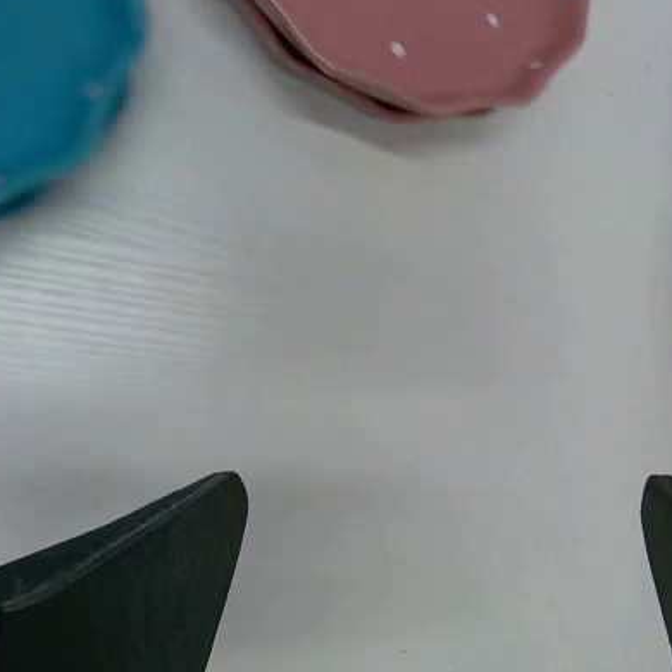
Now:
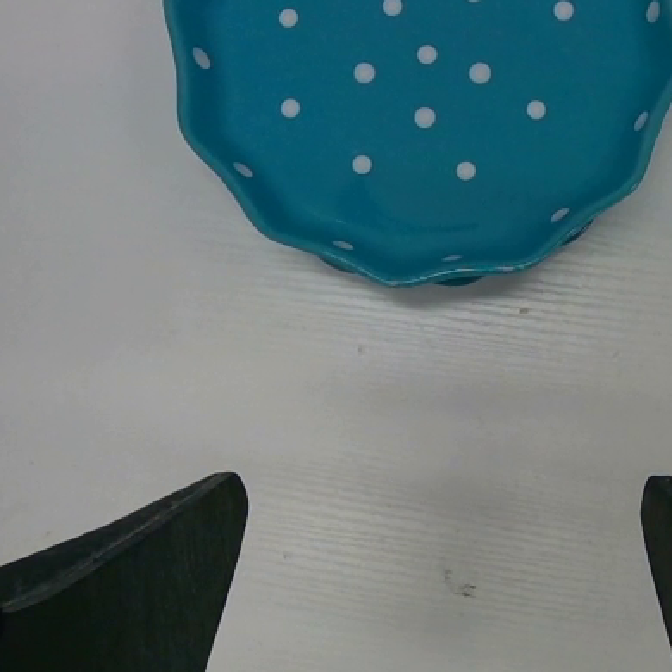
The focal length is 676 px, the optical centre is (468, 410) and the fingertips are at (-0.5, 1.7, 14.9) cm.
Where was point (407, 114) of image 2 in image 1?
out of view
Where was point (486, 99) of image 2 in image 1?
out of view
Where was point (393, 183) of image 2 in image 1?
out of view
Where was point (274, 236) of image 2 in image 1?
out of view
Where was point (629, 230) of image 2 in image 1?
[105, 212]
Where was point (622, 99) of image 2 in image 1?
[74, 62]
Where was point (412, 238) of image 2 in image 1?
out of view
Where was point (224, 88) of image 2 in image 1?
out of view
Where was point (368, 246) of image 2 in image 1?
out of view
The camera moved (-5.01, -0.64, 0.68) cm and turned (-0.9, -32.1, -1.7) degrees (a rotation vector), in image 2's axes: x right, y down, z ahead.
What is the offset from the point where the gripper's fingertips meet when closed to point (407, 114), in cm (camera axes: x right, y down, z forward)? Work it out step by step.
Match in image 1: out of view, so can't triangulate
Depth ≈ 26.4 cm
Right of the camera = (x - centre x) * depth / focal length = (407 - 468) * 26.4 / 676 = -2.4 cm
Down from the camera = (y - centre y) * depth / focal length = (114 - 410) * 26.4 / 676 = -11.6 cm
From the fingertips = (right, down, depth) - fingertips = (-2.4, -11.6, 26.4) - (-0.5, 1.7, 14.9) = (-1.9, -13.3, 11.5) cm
If I closed now, would that point be between the fingertips? no
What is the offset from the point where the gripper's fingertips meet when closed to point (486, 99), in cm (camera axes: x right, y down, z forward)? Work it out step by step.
Match in image 1: out of view, so can't triangulate
Depth ≈ 26.3 cm
Right of the camera = (x - centre x) * depth / focal length = (486 - 468) * 26.3 / 676 = 0.7 cm
Down from the camera = (y - centre y) * depth / focal length = (99 - 410) * 26.3 / 676 = -12.1 cm
From the fingertips = (right, down, depth) - fingertips = (0.7, -12.1, 26.3) - (-0.5, 1.7, 14.9) = (1.2, -13.8, 11.4) cm
If I closed now, would that point be between the fingertips? no
